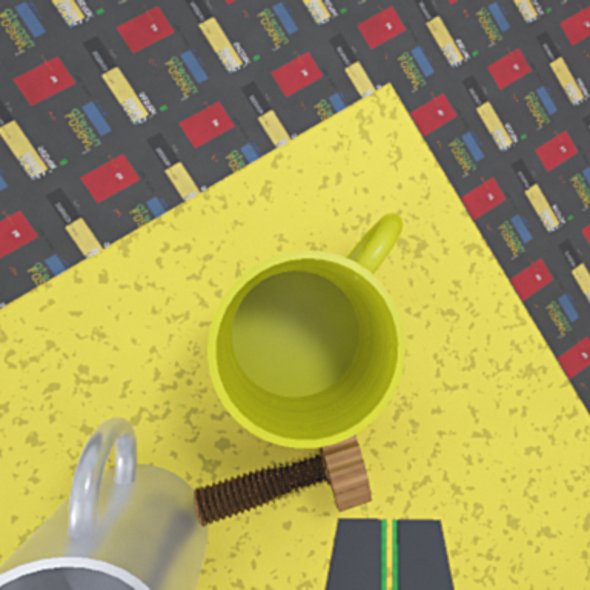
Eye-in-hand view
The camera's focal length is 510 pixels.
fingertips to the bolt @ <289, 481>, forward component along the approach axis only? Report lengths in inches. 4.1 in.
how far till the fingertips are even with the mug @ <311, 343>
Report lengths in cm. 16.6 cm.
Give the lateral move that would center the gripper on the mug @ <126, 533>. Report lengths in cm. Left: 10.1 cm.
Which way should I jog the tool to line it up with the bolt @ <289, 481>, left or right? Left.
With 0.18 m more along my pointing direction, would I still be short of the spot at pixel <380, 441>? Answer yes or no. No.
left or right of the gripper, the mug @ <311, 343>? Left.
